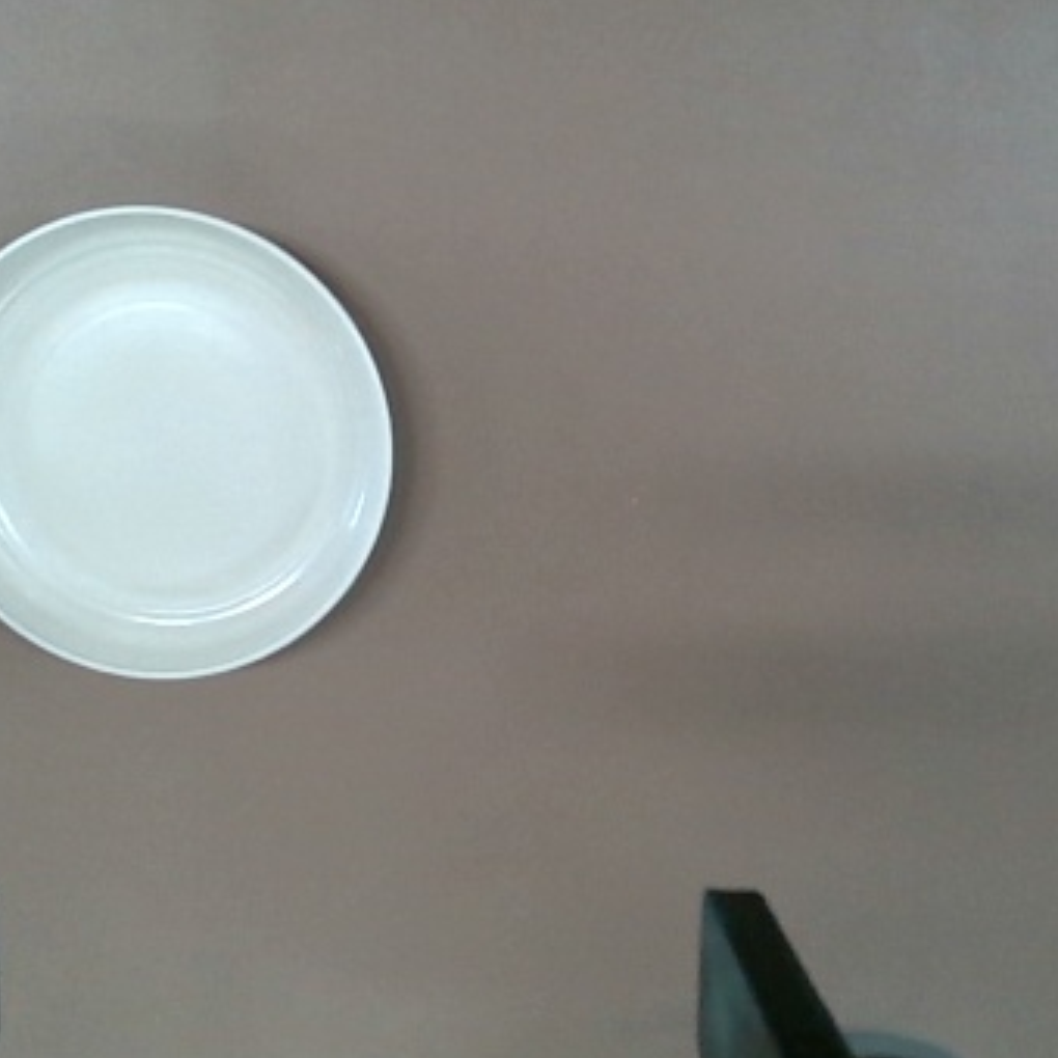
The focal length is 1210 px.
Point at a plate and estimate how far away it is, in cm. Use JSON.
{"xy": [150, 409], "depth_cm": 51.1}
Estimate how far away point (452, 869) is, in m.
0.562
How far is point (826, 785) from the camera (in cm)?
54.9
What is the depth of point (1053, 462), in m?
0.515
